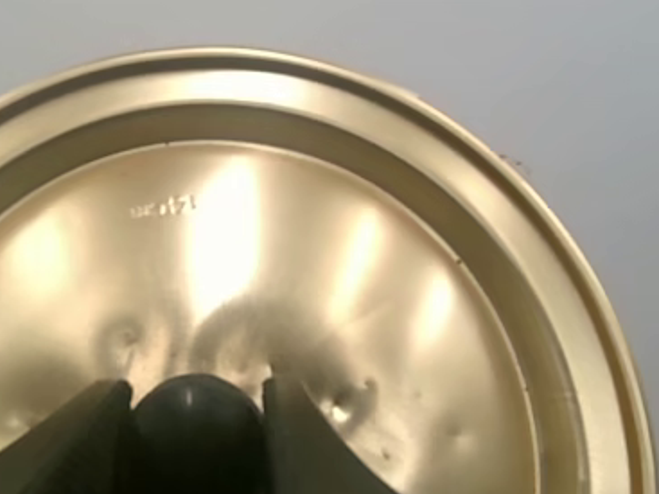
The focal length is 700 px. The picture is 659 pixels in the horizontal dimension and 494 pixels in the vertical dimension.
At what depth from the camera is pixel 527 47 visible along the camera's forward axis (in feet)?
1.21

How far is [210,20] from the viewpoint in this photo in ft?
1.15

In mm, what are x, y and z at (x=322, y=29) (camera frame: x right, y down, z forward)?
(-4, -112, 358)

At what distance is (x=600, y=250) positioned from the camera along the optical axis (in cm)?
38.5

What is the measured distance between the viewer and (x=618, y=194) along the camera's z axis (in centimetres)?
38.1

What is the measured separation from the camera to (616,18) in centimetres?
37.2

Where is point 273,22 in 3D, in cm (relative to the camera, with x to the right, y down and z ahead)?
(-2.9, -11.5, 35.5)

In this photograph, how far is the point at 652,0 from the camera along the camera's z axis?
0.37 meters

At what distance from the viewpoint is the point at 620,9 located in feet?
1.22

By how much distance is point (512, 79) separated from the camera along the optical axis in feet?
1.21

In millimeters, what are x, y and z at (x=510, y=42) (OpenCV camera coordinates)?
(93, -106, 368)

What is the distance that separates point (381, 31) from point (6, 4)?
0.635 ft

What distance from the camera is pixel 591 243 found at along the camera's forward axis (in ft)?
1.26

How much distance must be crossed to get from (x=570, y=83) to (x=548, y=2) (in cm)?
4.3
